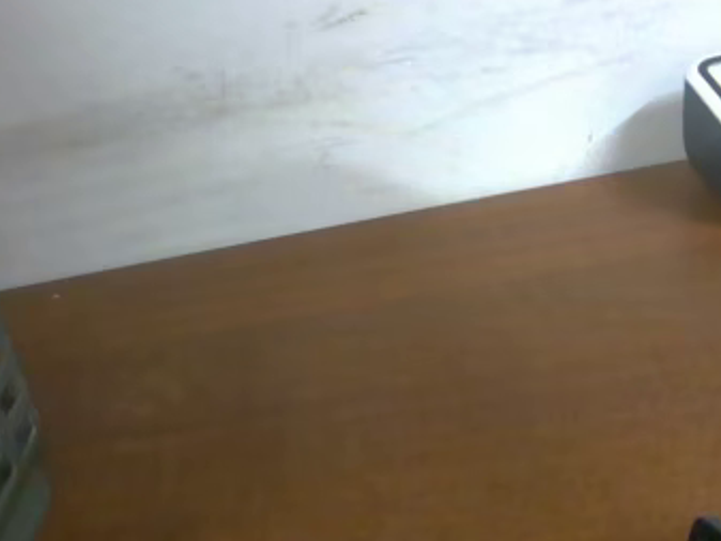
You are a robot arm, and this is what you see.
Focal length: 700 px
Q1. The spot at pixel (711, 326) closer than the spot at pixel (123, 9)? Write 1 for yes and 0 for no.
A1. 1

Q2. How long would a straight line from the spot at pixel (662, 152) to the spot at pixel (123, 9) be?
A2. Roughly 461 mm.

Q3. the depth at the spot at pixel (662, 152)?
A3. Roughly 599 mm.

Q4. Which one is less deep in the scene, the spot at pixel (499, 366) or the spot at pixel (289, 116)?
A4. The spot at pixel (499, 366).

